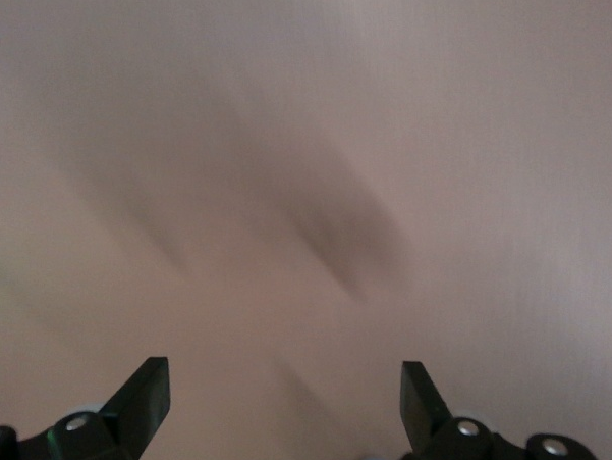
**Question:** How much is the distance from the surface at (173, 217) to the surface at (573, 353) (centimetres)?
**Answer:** That's roughly 22.3 cm.

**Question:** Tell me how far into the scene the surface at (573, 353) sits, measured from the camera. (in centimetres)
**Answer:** I'd estimate 19.1 cm.

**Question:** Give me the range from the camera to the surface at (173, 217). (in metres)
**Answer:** Looks like 0.229 m.

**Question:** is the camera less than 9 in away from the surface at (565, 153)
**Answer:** Yes

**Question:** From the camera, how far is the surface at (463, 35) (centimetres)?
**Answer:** The surface at (463, 35) sits about 17.4 cm away.

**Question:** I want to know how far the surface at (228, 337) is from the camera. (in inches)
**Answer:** That's 9.4 in.

